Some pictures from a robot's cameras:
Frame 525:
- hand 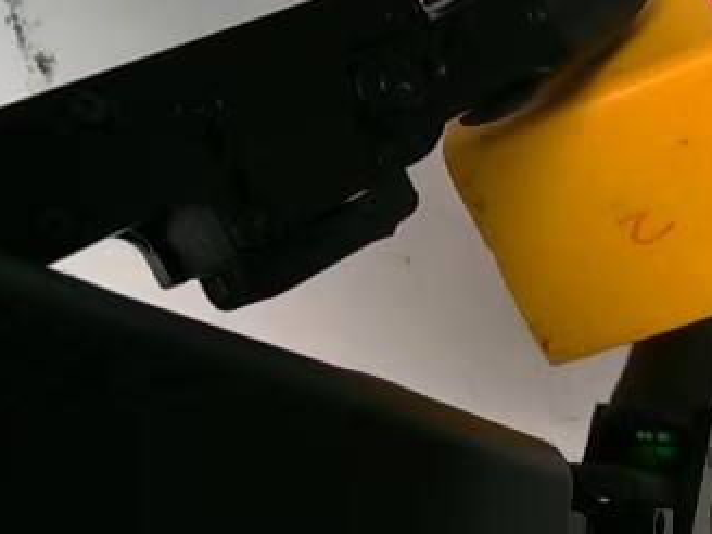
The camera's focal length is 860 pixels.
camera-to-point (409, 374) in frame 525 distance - 28.2 cm.
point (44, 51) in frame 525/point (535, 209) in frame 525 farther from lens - Point (44, 51) in frame 525.
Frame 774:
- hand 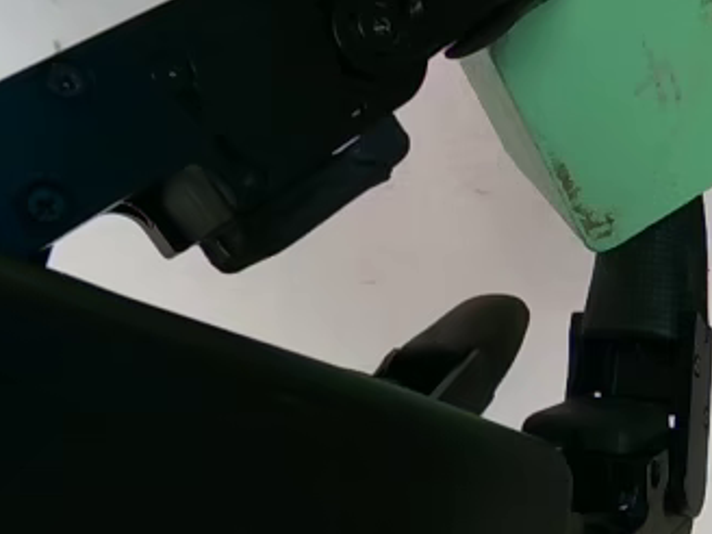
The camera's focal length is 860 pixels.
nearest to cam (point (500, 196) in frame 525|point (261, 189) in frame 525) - Point (261, 189) in frame 525.
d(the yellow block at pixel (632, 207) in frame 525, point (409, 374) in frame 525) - 16.4 cm.
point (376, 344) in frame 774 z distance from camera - 40.3 cm.
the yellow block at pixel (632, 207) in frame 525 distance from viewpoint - 12.5 cm.
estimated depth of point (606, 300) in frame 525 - 13.6 cm.
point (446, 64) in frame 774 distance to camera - 32.0 cm.
